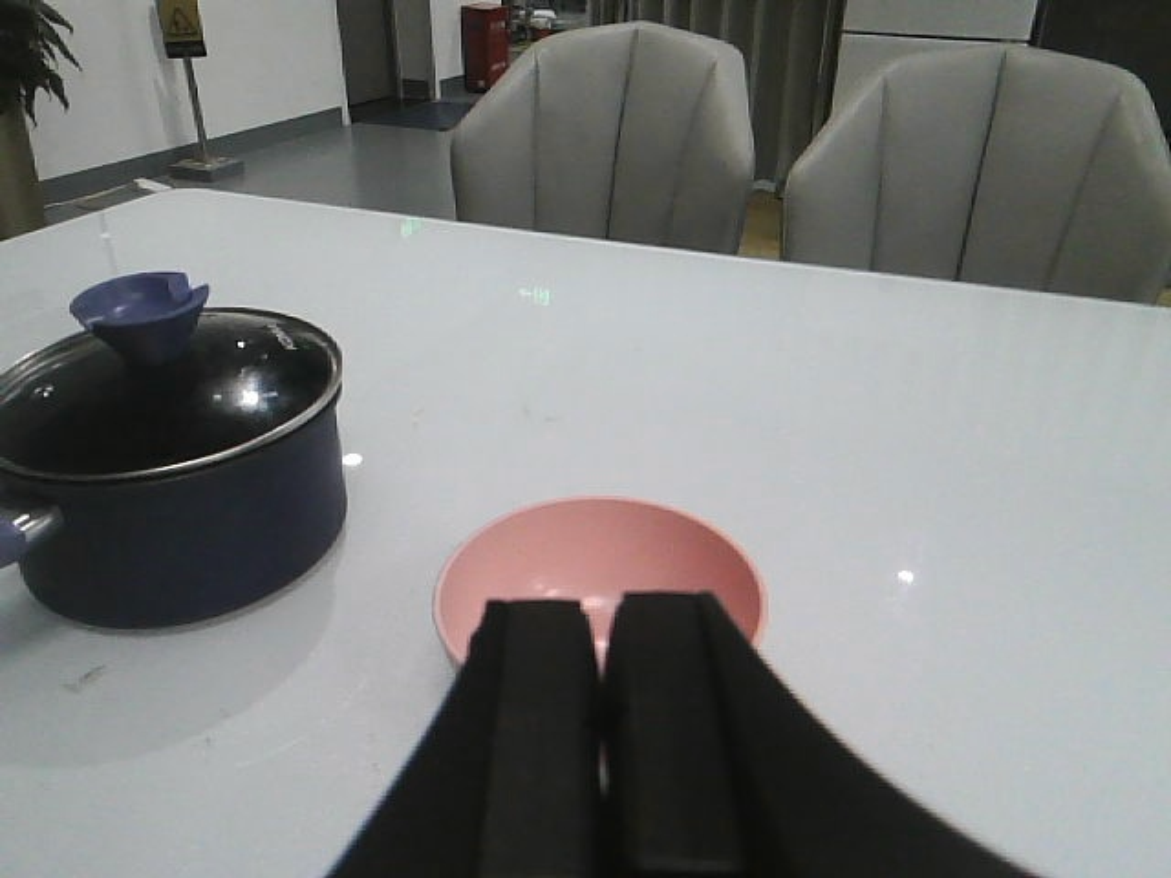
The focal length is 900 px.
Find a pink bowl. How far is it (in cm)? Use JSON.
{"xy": [591, 549], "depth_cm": 42.9}
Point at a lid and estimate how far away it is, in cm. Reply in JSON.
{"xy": [86, 412], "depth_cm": 42.5}
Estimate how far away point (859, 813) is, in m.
0.073
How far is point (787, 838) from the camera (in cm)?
7.0
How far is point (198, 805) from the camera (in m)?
0.347
